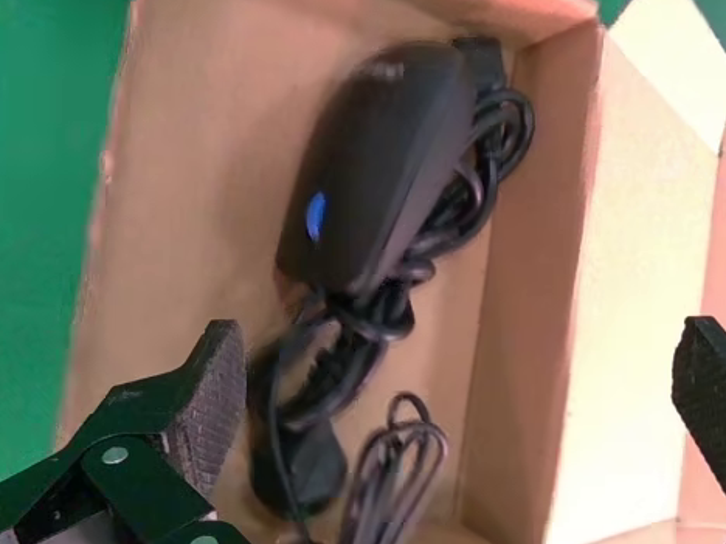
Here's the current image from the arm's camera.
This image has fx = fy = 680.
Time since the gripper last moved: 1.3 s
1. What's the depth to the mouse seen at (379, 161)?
246 millimeters
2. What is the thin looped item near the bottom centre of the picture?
A coiled dark cable
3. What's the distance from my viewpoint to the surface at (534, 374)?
290 millimeters
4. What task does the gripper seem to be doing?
It seems to be picking up or placing items in an open container.
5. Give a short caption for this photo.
Gripper over a cardboard box of electronics
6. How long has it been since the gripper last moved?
It has been 1.3 s since the gripper last moved.
